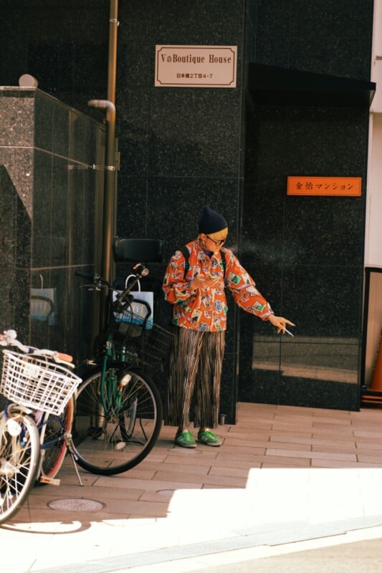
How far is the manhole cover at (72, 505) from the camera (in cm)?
585.2
